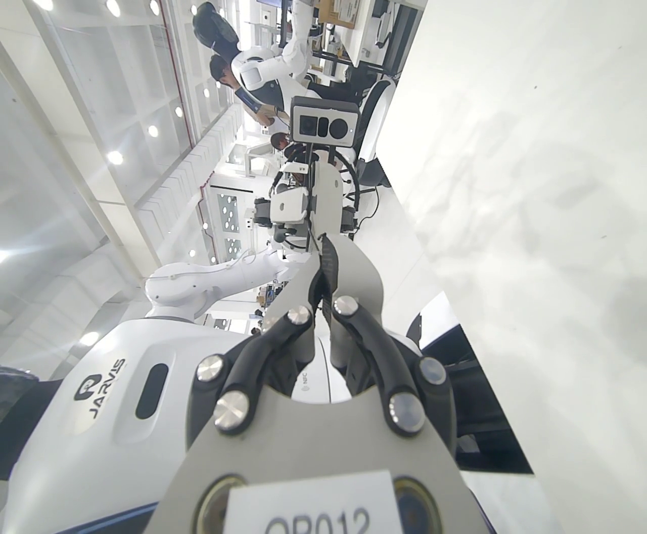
Please estimate how far the surface at (143, 88) lies from the surface at (152, 130). Measure in m. Answer: 0.62
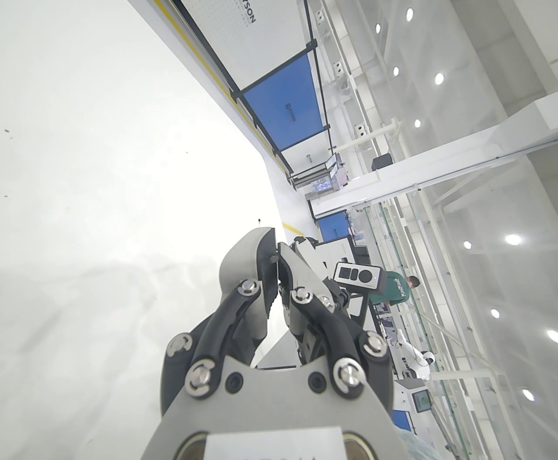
Please estimate how far the surface at (381, 242) lies from the surface at (325, 188). Measure in m. Answer: 1.91
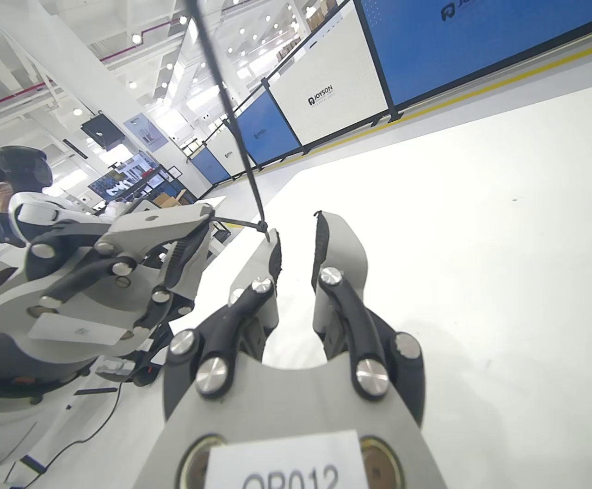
Please estimate how far the surface at (492, 154) lies from the surface at (189, 52). Measure in m. Answer: 6.44
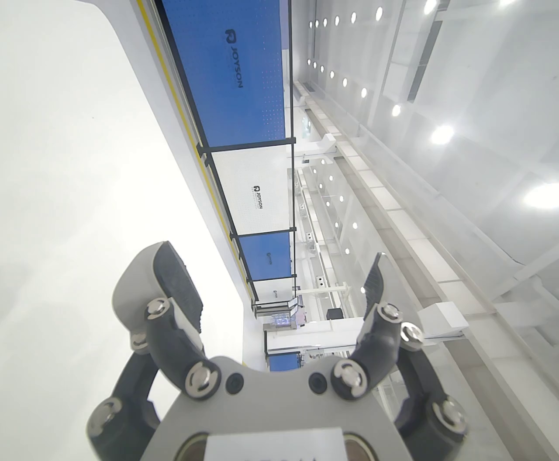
Please estimate how far the surface at (339, 97) lies from the surface at (105, 395). Measure in m. Answer: 7.29
